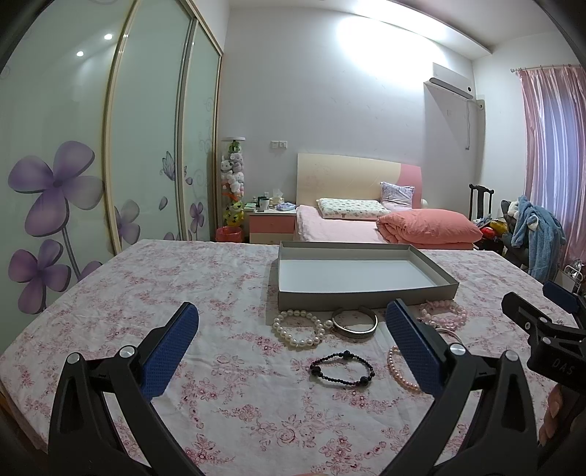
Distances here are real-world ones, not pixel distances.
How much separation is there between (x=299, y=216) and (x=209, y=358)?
1911 millimetres

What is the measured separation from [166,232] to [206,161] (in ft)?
3.11

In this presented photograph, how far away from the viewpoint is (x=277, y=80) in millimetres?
2022

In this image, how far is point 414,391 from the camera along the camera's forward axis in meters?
0.17

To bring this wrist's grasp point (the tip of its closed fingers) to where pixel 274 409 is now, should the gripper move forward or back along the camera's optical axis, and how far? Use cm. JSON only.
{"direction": "forward", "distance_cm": 3.7}

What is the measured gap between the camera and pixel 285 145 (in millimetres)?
2261

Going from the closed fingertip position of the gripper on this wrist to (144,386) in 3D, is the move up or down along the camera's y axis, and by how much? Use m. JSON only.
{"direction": "down", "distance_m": 0.016}

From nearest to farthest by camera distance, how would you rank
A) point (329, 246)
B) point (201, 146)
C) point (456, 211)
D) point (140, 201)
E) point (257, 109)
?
point (329, 246), point (140, 201), point (201, 146), point (257, 109), point (456, 211)

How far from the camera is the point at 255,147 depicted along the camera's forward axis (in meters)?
2.25

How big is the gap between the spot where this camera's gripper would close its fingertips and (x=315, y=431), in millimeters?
139

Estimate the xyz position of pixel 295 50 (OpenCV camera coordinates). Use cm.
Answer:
(3.1, -210.8, 190.1)

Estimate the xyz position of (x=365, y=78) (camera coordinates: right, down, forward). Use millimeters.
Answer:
(838, -1833, 2022)

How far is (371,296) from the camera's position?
315 mm

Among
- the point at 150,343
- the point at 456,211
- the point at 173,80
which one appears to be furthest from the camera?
the point at 456,211

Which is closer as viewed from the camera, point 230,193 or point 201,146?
point 201,146

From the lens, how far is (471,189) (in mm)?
2018

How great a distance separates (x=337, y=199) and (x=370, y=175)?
484 mm

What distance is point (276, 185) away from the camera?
2386 mm

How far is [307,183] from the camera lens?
2.32 meters

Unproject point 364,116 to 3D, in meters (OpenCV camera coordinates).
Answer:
(0.811, -1.353, 2.173)

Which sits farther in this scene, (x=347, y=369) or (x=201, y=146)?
(x=201, y=146)

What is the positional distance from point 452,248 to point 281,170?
1.80 m

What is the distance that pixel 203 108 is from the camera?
1749mm

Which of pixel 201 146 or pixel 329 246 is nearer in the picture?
pixel 329 246

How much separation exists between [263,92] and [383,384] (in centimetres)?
257.6

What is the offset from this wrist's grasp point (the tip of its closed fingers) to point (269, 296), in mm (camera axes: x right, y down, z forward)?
(-36, 61, 227)

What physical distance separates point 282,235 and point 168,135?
4.509ft
